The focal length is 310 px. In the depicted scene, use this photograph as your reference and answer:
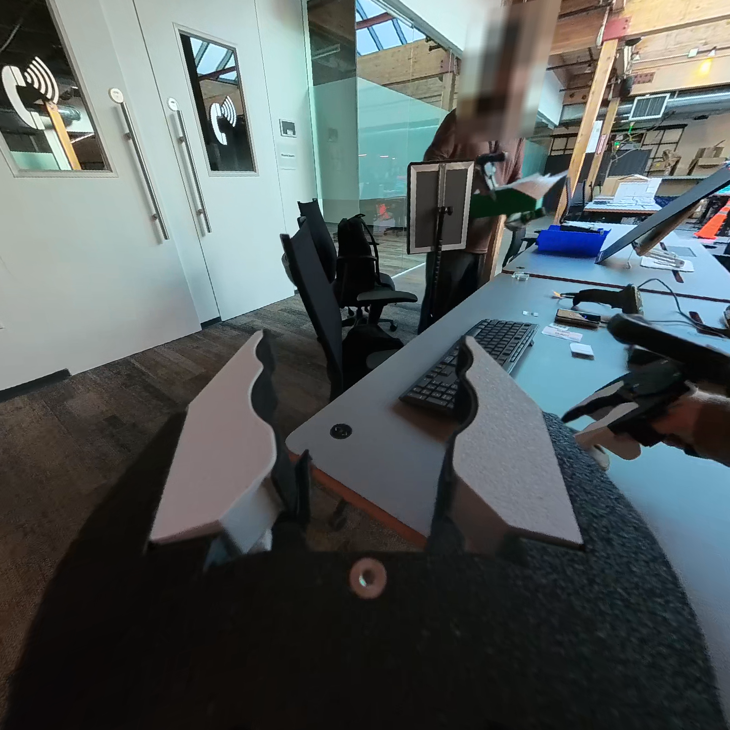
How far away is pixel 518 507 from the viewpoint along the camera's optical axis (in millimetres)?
64

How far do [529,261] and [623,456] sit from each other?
1.293 meters

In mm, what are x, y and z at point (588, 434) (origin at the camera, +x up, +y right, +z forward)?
(-87, 280, 383)

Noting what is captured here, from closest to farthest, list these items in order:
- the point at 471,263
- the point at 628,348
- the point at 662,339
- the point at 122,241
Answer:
the point at 662,339
the point at 628,348
the point at 471,263
the point at 122,241

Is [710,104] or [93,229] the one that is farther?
[710,104]

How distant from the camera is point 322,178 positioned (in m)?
3.271

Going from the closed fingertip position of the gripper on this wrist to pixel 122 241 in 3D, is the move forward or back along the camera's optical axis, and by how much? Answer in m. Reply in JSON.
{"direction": "forward", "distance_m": 1.950}

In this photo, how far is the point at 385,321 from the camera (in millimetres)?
2674

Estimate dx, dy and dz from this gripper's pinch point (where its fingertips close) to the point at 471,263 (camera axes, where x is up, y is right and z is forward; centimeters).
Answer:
(49.5, 53.5, 138.5)

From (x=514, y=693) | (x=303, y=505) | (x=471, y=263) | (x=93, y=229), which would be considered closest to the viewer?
(x=514, y=693)

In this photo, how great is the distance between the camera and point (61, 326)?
1.970 meters

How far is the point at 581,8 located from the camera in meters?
4.531

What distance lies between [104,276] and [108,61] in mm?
1241

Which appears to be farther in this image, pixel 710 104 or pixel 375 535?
pixel 710 104

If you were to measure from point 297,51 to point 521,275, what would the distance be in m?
3.082

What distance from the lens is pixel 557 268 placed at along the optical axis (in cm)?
131.1

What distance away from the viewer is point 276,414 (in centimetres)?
170.4

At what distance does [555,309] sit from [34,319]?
2761 millimetres

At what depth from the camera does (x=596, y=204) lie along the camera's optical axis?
4.105 m

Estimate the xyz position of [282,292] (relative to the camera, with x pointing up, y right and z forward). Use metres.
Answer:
(0.800, -0.904, 3.364)

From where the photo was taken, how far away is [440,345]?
0.746m

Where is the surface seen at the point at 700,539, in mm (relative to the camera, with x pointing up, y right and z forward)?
(-196, 377, 345)

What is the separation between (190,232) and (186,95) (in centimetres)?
90.0

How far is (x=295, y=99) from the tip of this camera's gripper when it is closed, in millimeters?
3657

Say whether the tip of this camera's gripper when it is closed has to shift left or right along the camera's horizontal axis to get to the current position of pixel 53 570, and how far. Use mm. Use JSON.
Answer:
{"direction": "left", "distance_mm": 1046}

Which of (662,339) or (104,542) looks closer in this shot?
(104,542)

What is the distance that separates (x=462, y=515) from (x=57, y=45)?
287.3 cm
